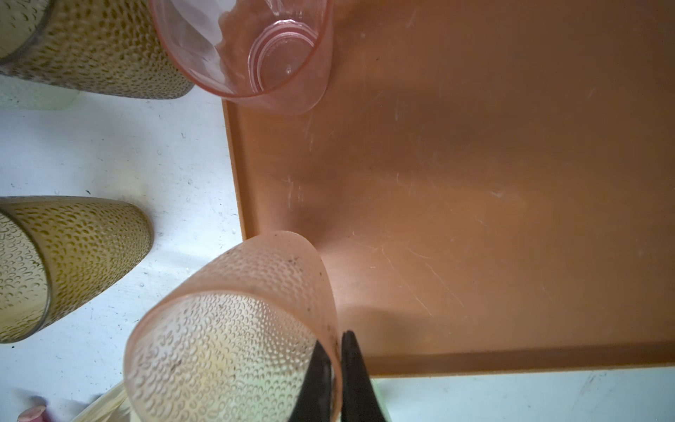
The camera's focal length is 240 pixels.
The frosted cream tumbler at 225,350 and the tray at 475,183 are 7.1 inches apart.
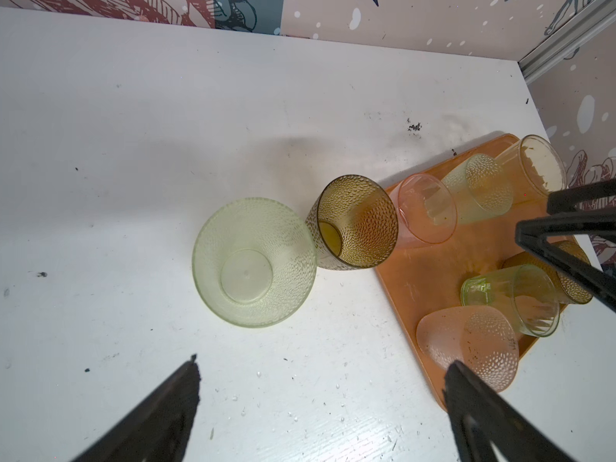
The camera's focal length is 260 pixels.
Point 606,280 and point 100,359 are 13.9 inches apart.
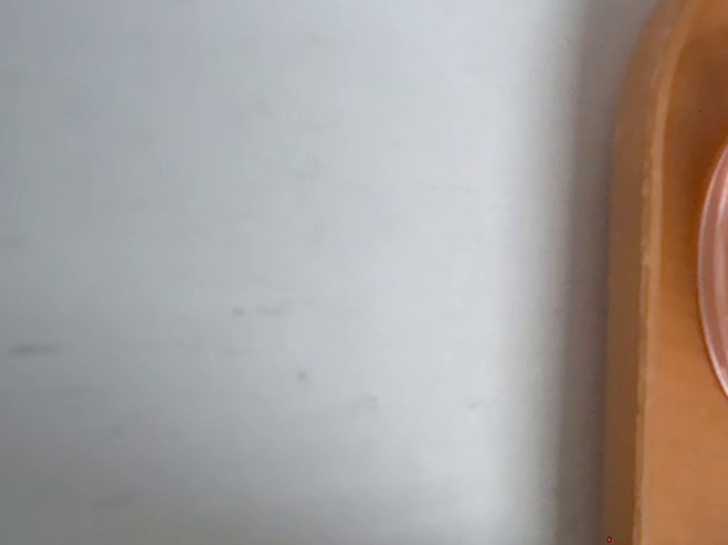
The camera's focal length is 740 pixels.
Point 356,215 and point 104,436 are 1.1 inches apart.
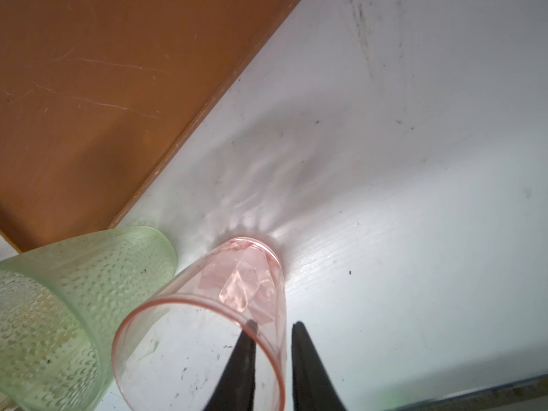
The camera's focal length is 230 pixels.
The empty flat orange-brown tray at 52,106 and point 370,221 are 8.6 inches apart.
